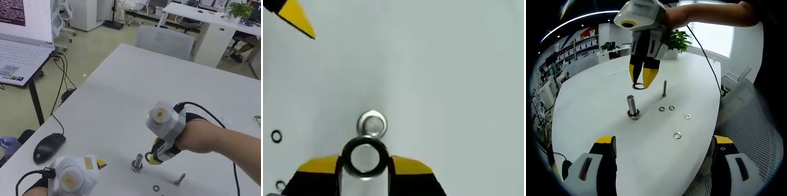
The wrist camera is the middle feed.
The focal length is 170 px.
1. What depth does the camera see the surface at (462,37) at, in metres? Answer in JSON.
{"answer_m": 0.266}
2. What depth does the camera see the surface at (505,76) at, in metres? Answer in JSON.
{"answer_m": 0.268}
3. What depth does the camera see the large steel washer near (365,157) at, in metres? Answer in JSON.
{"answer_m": 0.211}
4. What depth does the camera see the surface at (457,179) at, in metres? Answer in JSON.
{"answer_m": 0.223}
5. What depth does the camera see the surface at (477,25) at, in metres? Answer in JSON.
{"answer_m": 0.277}
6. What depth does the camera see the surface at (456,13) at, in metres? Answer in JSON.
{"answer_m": 0.273}
